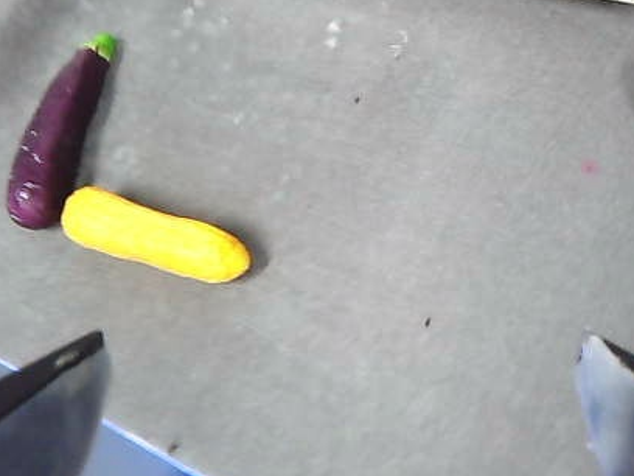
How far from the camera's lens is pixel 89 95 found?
52.7 cm

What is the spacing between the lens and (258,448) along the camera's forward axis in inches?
15.92

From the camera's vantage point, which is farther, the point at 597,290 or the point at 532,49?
the point at 532,49

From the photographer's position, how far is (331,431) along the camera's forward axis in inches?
15.59

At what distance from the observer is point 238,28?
53.4cm

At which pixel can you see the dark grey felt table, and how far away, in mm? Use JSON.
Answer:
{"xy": [457, 232], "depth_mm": 419}

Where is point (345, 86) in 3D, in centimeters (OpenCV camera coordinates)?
(2.0, -10.6, 48.5)

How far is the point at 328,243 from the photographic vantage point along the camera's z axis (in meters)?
0.442

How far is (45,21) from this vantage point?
1.958 feet

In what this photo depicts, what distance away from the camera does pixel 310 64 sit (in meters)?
0.501

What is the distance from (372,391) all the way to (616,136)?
210mm

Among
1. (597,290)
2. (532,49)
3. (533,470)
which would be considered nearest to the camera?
(533,470)

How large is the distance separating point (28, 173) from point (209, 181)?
12.1cm

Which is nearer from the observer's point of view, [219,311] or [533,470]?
[533,470]

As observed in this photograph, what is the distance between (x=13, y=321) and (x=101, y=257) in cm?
7.2

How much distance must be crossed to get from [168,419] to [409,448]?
14.6cm

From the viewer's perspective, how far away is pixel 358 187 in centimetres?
45.1

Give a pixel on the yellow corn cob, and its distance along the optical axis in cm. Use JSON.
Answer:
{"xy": [154, 235], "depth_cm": 43.9}

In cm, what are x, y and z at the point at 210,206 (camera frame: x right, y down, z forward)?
(-7.2, -2.2, 47.8)
